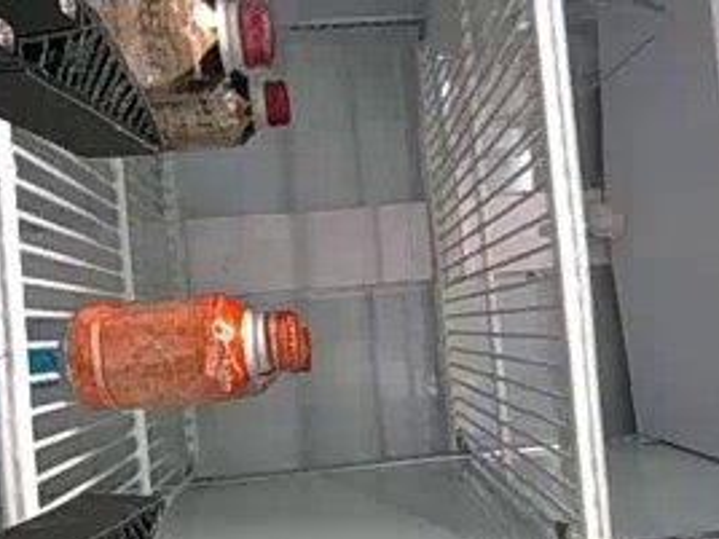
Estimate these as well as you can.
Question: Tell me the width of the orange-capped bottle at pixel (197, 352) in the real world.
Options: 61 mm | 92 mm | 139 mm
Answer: 61 mm

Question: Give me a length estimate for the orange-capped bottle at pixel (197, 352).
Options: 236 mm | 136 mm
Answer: 136 mm

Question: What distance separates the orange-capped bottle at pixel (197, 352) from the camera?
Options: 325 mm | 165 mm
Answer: 325 mm

